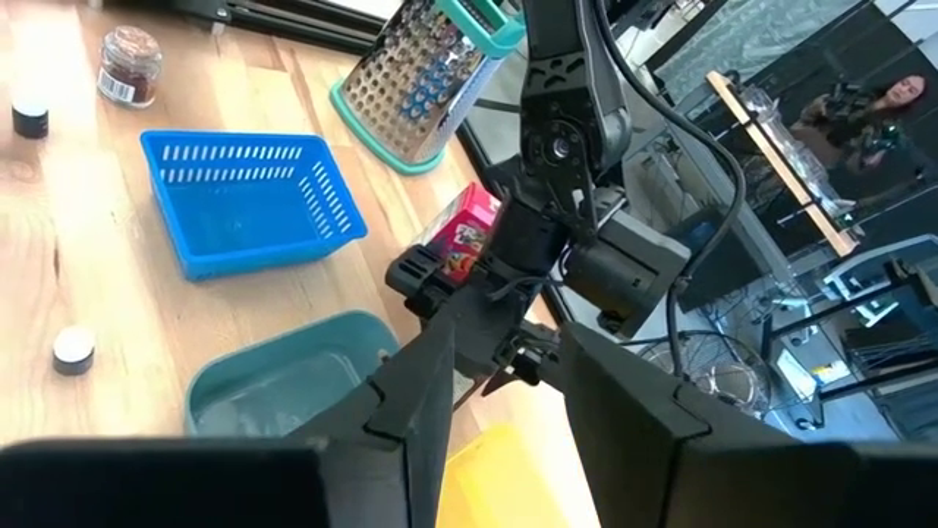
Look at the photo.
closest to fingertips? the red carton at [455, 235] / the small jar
It's the red carton.

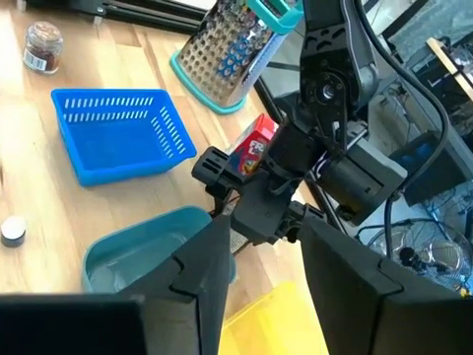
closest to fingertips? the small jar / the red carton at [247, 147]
It's the red carton.

